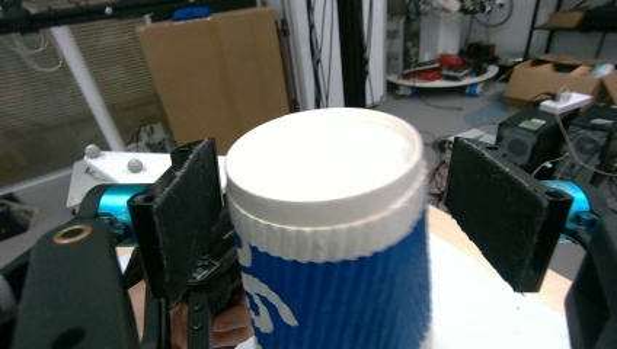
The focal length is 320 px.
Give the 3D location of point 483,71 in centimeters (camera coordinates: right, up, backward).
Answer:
(153.2, 89.4, -274.8)

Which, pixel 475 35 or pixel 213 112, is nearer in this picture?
pixel 213 112

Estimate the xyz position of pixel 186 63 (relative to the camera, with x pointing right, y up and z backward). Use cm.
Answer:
(-65.9, 60.2, -171.0)

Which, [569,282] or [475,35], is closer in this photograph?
[569,282]

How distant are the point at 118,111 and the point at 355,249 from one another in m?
2.60

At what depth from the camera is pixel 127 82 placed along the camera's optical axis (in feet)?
7.19

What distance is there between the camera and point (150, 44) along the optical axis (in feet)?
5.30

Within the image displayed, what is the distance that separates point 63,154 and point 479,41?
145.67 inches

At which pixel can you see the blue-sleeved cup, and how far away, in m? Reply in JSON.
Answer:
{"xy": [328, 246], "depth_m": 0.073}

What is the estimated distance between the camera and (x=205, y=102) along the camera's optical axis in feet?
6.03

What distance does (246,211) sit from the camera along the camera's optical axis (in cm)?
8.1

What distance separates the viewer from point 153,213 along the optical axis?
0.219ft

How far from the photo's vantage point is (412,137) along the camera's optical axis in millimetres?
95

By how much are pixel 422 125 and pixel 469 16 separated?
5.343 ft

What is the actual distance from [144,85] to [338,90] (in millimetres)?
1479

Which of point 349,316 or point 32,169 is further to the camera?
point 32,169

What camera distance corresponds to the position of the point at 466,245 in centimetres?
45.8

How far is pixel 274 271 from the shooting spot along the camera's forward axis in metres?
0.08
